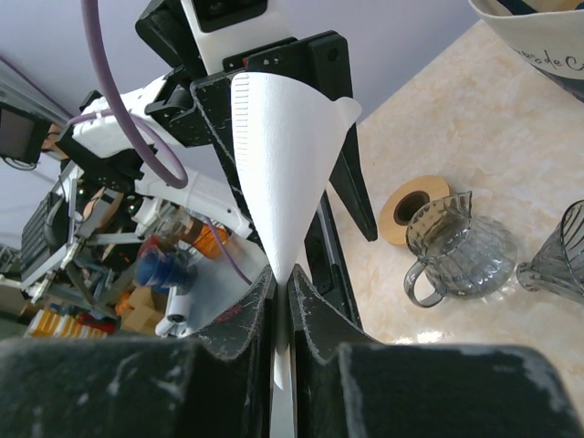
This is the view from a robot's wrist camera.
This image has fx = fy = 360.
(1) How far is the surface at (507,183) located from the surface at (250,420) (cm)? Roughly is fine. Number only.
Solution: 50
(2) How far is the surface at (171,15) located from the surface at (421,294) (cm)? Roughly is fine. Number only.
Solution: 42
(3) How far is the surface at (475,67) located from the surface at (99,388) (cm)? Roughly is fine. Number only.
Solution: 72
